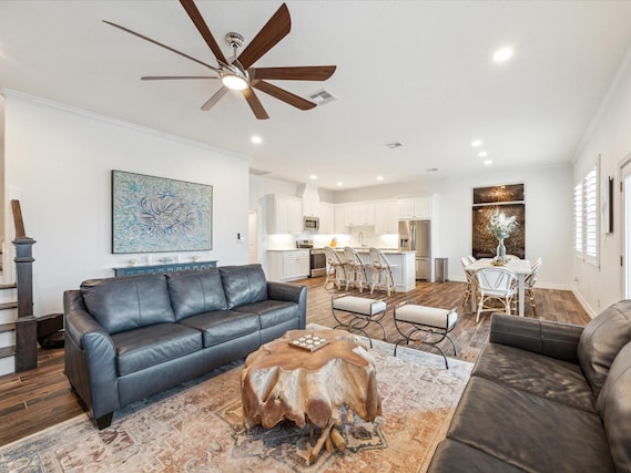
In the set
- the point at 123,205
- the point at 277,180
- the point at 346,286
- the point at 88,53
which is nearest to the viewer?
the point at 88,53

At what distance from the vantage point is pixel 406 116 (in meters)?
3.89

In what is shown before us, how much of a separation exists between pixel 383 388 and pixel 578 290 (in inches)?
219

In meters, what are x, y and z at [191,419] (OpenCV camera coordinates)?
(-0.87, 1.29, 2.02)

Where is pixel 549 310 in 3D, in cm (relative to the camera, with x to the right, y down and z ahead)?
(394, 125, 452)

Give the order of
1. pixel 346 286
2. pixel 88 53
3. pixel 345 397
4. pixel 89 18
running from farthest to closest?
pixel 346 286
pixel 88 53
pixel 89 18
pixel 345 397

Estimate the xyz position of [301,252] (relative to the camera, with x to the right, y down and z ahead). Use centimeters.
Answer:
(-41, 47, 845)

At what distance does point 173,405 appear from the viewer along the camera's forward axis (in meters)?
2.19

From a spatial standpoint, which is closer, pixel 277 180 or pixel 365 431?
pixel 365 431

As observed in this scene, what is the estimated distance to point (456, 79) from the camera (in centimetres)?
291

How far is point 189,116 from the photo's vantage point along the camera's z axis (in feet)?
13.4

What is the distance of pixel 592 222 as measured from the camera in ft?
13.4

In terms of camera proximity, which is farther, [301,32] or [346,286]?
[346,286]

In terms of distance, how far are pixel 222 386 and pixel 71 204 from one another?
11.0 ft

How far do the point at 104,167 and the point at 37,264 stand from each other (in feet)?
4.95

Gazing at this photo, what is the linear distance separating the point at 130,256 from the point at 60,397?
240 centimetres

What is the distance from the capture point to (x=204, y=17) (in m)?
2.20

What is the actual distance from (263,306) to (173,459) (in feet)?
5.40

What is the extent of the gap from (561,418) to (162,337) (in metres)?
2.57

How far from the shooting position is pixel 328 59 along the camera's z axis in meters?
2.68

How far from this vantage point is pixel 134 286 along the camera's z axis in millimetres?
2727

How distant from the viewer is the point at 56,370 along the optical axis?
2.87 metres

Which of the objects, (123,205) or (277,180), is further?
(277,180)
